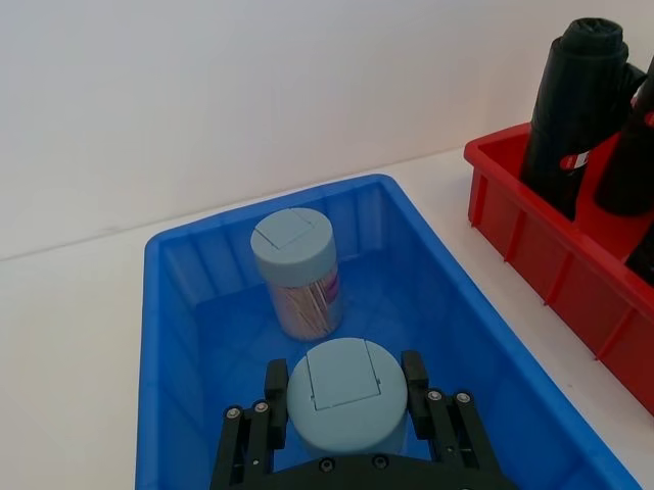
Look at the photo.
Tell me the distance from the viewpoint to point (306,386). (in millimeters)
Answer: 167mm.
Give me the depth of point (132,377). (in millimeters)
Answer: 275mm.
What distance separates point (327,129) from the camera, in millimeters?
Answer: 380mm.
What depth would a depth sensor at the camera report for point (353,385), in millimeters?
Answer: 165mm.
Distance, point (306,386) to point (132,377), in millimeters?
Answer: 170mm.
Let me know whether point (386,109) is farther from the camera than 900mm.
Answer: No.
What is the depth value of point (451,334), in millimeters?
Answer: 233mm.
